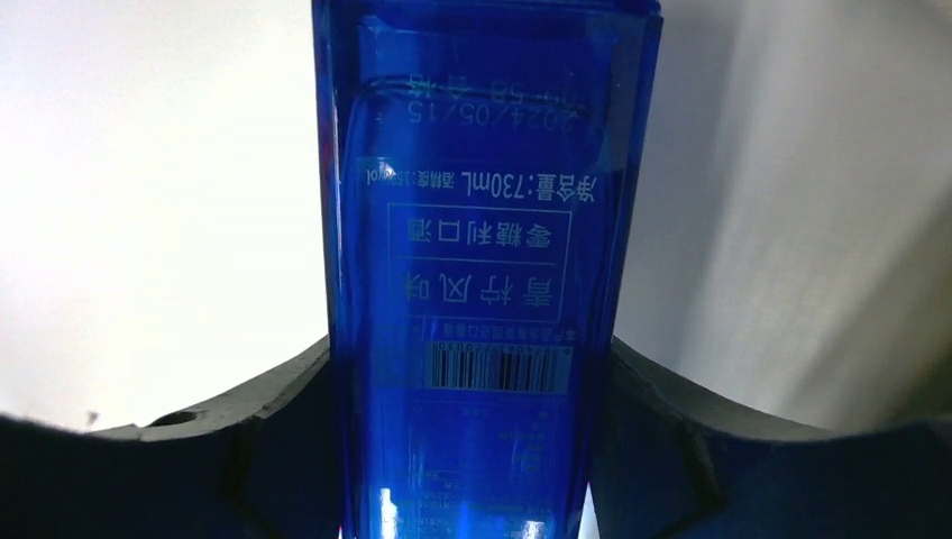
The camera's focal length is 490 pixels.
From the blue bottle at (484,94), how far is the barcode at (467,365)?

2.0 inches

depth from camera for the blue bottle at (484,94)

3.3 inches

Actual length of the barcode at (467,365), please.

1.1 inches

